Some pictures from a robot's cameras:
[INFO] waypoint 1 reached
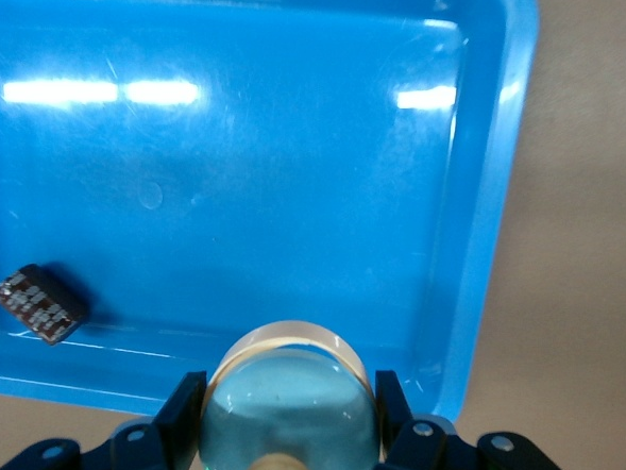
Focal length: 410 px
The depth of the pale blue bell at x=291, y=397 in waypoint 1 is 4.6 inches.
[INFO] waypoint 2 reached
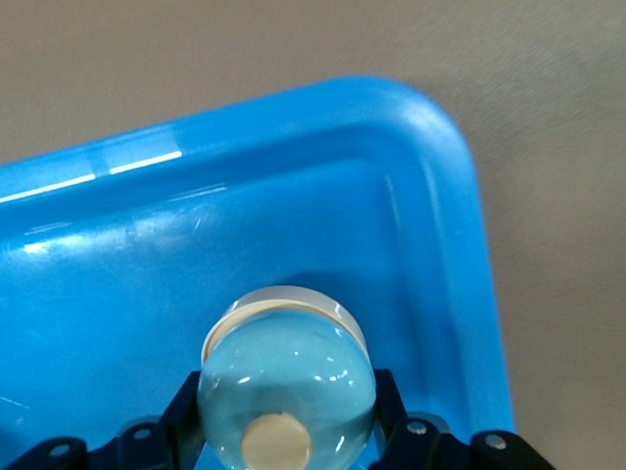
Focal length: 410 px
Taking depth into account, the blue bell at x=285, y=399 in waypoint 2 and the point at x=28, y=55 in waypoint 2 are 6.5 inches apart.
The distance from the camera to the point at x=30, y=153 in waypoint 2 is 6.8 inches.
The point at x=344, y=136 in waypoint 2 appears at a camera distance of 5.1 inches.
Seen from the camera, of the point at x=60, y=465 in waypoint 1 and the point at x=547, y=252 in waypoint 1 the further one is the point at x=547, y=252 in waypoint 1.
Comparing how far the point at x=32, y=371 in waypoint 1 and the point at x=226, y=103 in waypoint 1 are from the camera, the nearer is the point at x=226, y=103 in waypoint 1.
